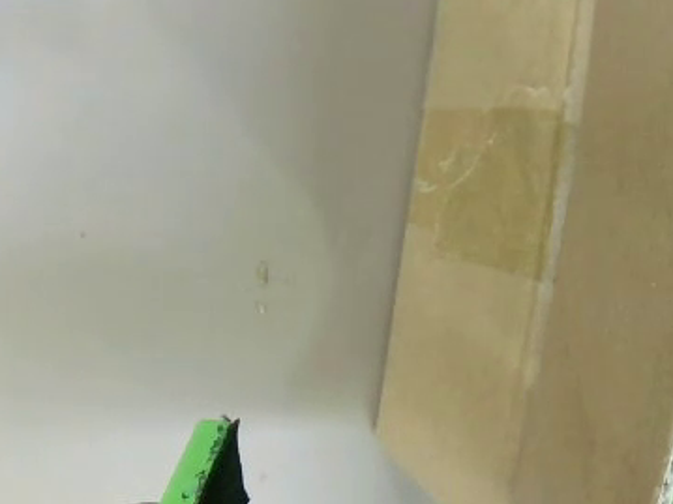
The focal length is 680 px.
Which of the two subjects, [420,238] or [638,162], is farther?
[420,238]

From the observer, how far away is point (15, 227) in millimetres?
234

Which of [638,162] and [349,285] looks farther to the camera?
[349,285]

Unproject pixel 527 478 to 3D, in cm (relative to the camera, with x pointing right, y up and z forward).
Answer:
(5.2, -6.2, 17.4)

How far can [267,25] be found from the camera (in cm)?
25.4

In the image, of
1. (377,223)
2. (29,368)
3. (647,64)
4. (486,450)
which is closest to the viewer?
(647,64)

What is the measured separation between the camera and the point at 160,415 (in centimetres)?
26.6

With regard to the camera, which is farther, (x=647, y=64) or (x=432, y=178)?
(x=432, y=178)

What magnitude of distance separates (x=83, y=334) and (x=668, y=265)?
0.21 m

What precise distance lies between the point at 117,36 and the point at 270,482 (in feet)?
0.65

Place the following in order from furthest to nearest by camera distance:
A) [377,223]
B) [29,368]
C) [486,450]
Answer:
[377,223] > [29,368] > [486,450]

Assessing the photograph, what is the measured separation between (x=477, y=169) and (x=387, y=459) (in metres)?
0.15

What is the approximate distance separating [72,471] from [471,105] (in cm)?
21.3

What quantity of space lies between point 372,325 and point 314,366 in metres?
0.03

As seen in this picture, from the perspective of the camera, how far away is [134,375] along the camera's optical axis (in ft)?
0.85

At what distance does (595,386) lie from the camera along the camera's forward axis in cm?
14.1

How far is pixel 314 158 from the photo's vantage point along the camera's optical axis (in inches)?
10.68

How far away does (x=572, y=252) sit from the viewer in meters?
0.17

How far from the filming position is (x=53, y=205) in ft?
0.78

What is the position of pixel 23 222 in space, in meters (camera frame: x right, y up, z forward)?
(-0.116, 0.012, 0.234)

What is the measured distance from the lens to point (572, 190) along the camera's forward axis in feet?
0.55

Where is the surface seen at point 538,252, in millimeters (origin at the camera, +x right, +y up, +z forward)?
(59, 0, 191)
